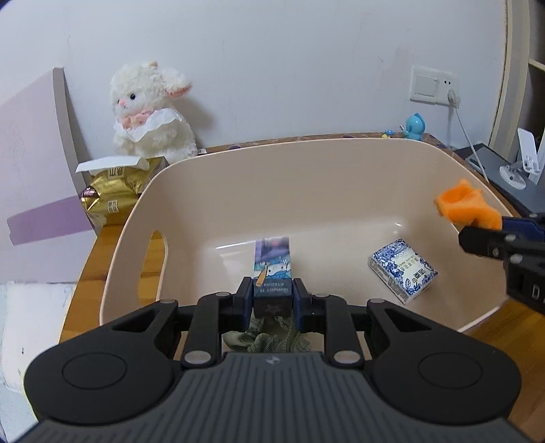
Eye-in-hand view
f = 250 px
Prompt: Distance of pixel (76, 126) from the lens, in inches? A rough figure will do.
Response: I'd say 17 in.

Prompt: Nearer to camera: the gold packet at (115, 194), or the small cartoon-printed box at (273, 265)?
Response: It's the small cartoon-printed box.

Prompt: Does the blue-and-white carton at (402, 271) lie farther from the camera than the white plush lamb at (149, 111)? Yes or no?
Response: No

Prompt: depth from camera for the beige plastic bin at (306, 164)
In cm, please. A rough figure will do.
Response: The depth is 26 cm.

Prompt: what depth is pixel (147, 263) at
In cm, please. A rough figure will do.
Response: Estimated at 30 cm.

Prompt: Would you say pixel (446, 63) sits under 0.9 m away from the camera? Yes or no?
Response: Yes

